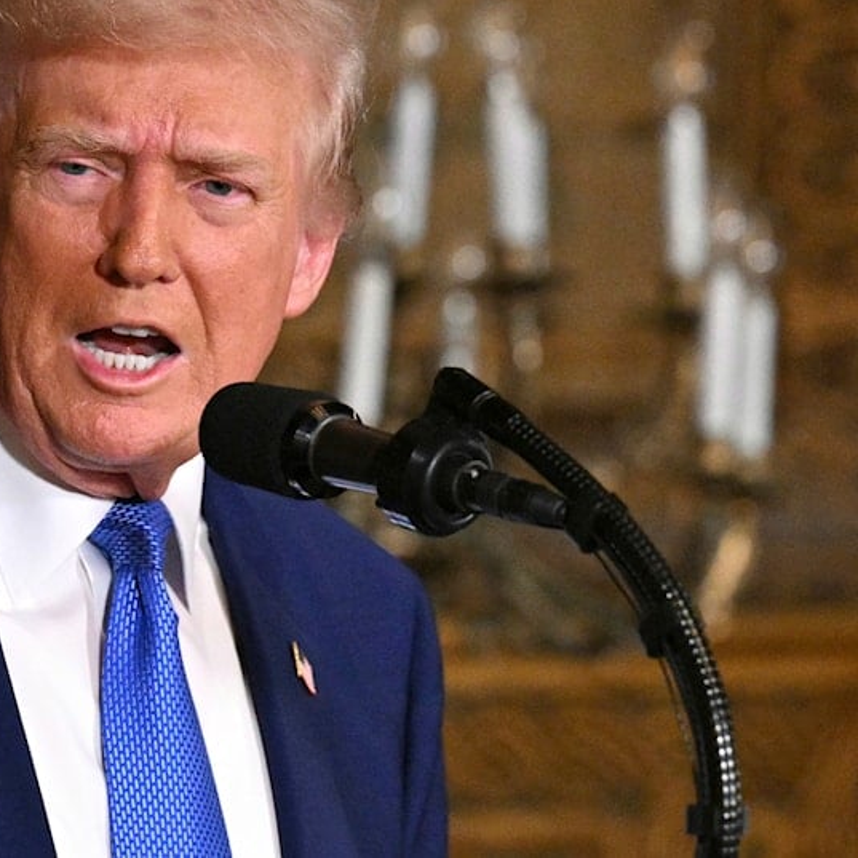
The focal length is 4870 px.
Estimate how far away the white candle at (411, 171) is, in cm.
868.7
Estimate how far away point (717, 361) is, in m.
8.695
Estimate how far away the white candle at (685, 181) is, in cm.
873.4
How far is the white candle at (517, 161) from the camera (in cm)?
846.9
